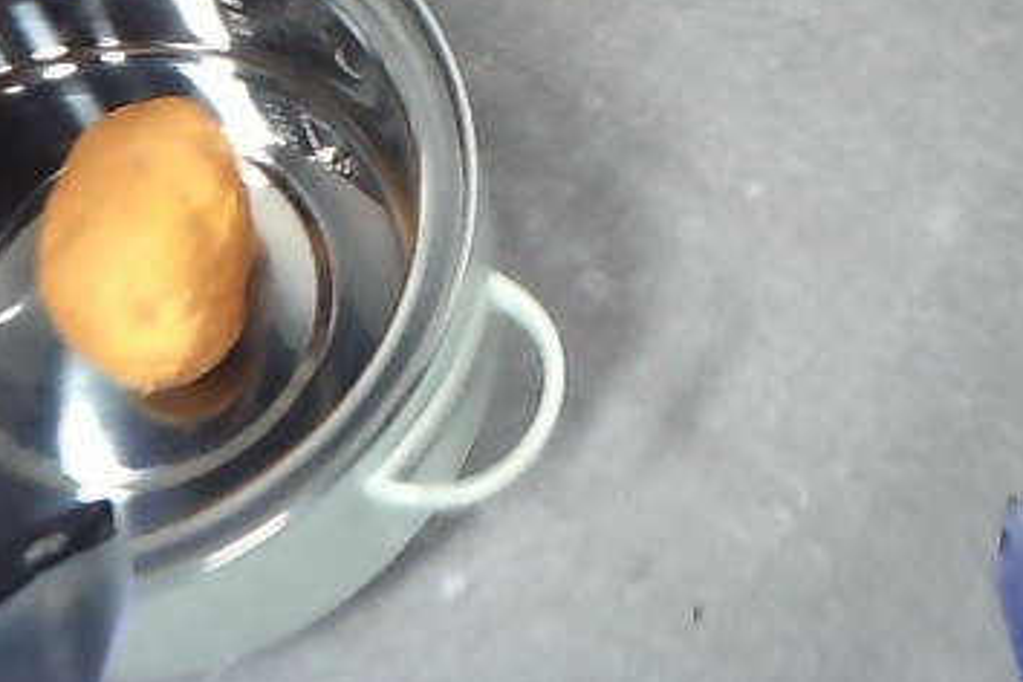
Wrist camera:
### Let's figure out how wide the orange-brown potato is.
6.3 centimetres

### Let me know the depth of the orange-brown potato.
38.9 centimetres

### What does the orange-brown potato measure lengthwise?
9.1 centimetres

